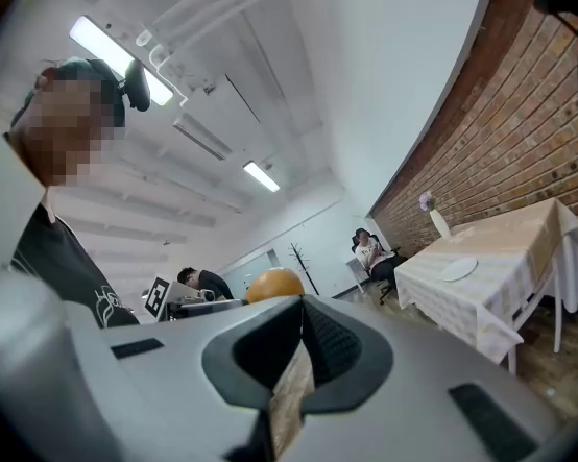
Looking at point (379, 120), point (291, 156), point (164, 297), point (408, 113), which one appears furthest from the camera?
point (291, 156)

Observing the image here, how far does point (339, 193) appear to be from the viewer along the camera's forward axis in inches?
155.69

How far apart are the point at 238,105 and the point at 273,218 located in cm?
323.1

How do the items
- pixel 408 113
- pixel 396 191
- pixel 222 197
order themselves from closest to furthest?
pixel 408 113 → pixel 396 191 → pixel 222 197

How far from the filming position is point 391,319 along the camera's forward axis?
2.48 inches

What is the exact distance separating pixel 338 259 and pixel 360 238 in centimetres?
150.3

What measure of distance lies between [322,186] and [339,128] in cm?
218.1

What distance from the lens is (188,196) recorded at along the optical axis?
336.7cm

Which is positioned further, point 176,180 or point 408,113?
point 176,180

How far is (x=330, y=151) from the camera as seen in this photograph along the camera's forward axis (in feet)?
10.298

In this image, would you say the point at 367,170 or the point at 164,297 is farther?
the point at 367,170

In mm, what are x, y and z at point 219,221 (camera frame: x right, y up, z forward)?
(-2330, 295, 5108)

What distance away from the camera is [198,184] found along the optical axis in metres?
3.080

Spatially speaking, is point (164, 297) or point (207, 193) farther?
point (207, 193)

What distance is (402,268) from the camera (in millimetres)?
882

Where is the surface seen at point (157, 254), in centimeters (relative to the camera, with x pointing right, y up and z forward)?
(-492.3, -95.2, 501.9)

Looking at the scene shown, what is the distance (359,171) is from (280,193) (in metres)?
2.613

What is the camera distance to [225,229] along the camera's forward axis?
16.308ft

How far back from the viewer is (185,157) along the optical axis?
7.827 feet

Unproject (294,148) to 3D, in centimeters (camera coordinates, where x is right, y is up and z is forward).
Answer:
(10.1, 170.6, 301.4)

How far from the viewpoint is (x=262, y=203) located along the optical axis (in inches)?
182.24

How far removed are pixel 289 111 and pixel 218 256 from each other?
15.021 feet

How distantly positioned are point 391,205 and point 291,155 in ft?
7.464
